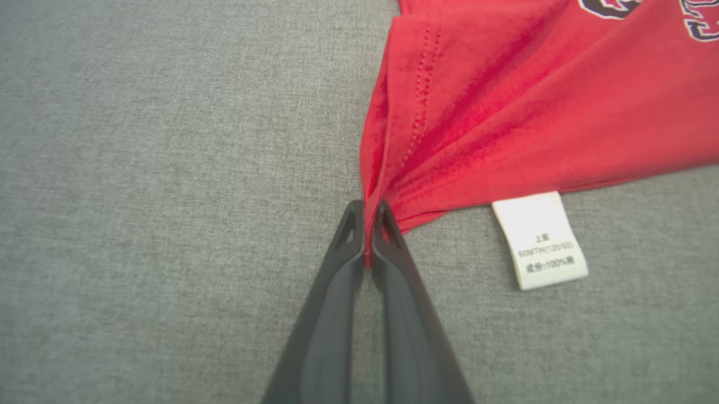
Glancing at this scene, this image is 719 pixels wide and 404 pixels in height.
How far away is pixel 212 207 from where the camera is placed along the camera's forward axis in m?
0.102

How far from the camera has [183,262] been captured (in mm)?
95

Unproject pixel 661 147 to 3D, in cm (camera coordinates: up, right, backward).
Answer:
(2.3, 12.9, -11.1)

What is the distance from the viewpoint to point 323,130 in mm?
115

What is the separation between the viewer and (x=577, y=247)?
0.319ft

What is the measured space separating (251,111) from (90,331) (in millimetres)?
98

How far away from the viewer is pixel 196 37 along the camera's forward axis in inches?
5.48

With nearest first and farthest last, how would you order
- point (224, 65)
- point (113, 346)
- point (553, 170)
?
point (113, 346) < point (553, 170) < point (224, 65)

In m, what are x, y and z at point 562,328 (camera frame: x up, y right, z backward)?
(-0.043, 0.069, -0.093)

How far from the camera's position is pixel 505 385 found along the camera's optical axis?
0.289 ft

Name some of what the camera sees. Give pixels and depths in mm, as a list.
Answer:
- white care label (540, 241): 98 mm

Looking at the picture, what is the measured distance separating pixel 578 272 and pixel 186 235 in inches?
5.50

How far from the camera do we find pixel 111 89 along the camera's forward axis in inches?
4.83

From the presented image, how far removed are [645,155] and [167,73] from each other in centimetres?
21.9

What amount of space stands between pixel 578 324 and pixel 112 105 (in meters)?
0.208

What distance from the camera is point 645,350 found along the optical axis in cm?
9.1

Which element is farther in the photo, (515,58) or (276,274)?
(515,58)

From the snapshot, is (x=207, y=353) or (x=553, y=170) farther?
(x=553, y=170)
